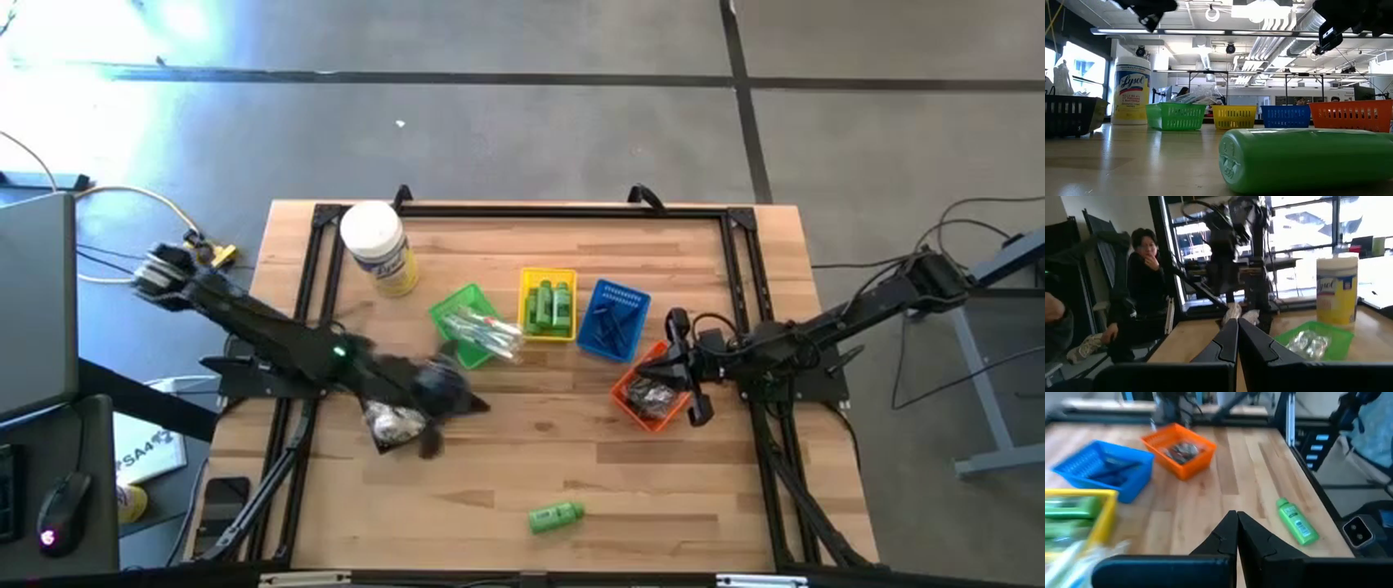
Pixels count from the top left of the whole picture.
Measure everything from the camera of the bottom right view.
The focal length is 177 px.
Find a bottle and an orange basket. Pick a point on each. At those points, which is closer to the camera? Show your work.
Bottle: at (1296, 521), depth ≈ 31.0 cm
Orange basket: at (1179, 449), depth ≈ 42.0 cm
Depths: 31.0 < 42.0
Closer to the camera: bottle
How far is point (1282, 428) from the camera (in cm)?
57.3
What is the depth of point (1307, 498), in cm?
38.1
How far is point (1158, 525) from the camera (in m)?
0.312
